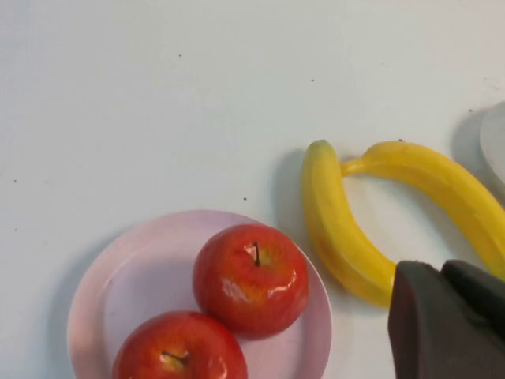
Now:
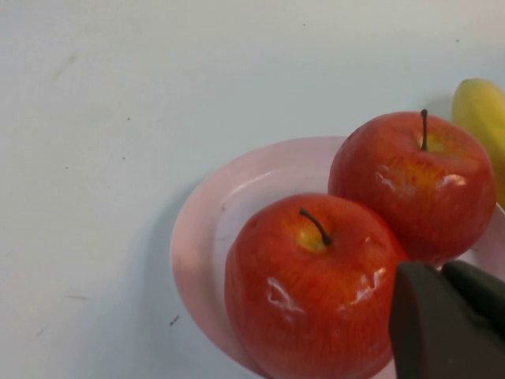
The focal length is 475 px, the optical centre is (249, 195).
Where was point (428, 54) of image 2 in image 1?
[287, 97]
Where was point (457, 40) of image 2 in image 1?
[312, 80]
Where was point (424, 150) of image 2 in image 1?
[257, 266]
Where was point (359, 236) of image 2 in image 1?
[205, 358]
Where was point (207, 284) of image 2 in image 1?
[100, 361]
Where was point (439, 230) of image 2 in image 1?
[265, 329]
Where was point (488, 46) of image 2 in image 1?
[336, 88]
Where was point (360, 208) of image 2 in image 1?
[209, 326]
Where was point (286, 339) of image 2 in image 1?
out of view
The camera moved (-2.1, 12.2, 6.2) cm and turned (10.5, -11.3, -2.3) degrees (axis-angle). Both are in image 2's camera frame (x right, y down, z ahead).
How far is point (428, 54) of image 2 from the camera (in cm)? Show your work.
Same point in image 1: (287, 97)
Lens distortion: small
With the camera's turn undone = (287, 97) rotated by (-10.5, 11.3, 2.3) degrees = (385, 187)
Shift in y = 187 - 54 = 133 px
Pixels from centre = 187 - 195 = -8 px
Depth = (focal length · move down - pixels from centre · move ahead) / shift = (475 · 12.2 - (-8) · 6.2) / 133 = (5795 - (-49.6)) / 133 = 5844.6 / 133 = 43.9 cm
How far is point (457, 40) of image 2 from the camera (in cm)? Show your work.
Same point in image 1: (312, 80)
Lens distortion: small
With the camera's turn undone = (312, 80) rotated by (-10.5, 11.3, 2.3) degrees = (411, 171)
Shift in y = 171 - 40 = 131 px
Pixels from centre = 171 - 195 = -24 px
Depth = (focal length · move down - pixels from centre · move ahead) / shift = (475 · 12.2 - (-24) · 6.2) / 131 = (5795 - (-148.8)) / 131 = 5943.8 / 131 = 45.4 cm
